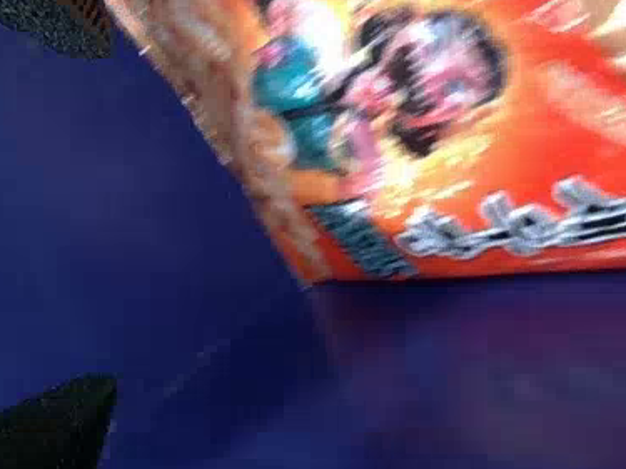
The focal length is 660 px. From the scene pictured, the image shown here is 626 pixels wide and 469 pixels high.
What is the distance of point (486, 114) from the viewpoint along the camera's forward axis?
0.207m

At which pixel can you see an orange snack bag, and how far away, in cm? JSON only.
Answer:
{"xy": [499, 100], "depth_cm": 20.2}

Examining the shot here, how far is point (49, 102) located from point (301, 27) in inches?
4.60

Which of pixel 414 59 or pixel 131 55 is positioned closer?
pixel 414 59

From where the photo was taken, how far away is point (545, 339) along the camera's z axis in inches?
8.59

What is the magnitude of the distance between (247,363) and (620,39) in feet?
0.670

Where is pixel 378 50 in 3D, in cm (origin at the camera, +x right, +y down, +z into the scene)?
(2.2, -6.1, 21.7)

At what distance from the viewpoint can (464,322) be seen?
24.9cm

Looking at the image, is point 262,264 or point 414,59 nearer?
point 414,59

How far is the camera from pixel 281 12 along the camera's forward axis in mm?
232

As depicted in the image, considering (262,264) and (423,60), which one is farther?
(262,264)

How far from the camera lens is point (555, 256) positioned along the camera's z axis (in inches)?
9.02

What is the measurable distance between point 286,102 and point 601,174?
118 millimetres

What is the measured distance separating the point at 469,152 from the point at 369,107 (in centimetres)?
3.9

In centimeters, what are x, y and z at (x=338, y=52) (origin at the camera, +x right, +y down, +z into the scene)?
(0.9, -6.3, 22.6)

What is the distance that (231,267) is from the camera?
0.328 m

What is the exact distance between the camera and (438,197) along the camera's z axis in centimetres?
23.6

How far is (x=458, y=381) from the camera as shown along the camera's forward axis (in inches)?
8.70
